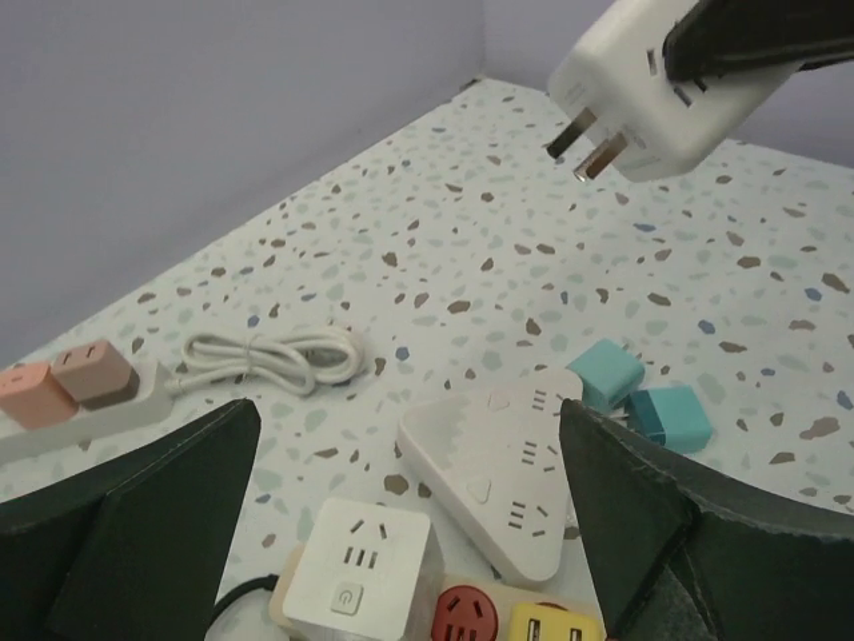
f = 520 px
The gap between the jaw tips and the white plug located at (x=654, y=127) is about 11.8 cm.
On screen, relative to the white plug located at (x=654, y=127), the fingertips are lower.
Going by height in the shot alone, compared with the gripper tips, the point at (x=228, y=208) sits higher.
